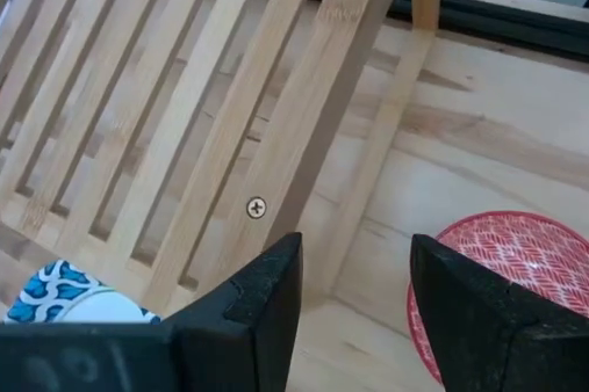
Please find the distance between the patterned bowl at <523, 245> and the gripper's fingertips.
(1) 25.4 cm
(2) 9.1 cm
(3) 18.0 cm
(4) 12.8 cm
3

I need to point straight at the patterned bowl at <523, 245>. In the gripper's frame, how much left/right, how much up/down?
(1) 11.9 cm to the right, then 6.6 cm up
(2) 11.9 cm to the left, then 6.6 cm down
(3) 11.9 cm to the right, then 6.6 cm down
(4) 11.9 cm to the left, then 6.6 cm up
3

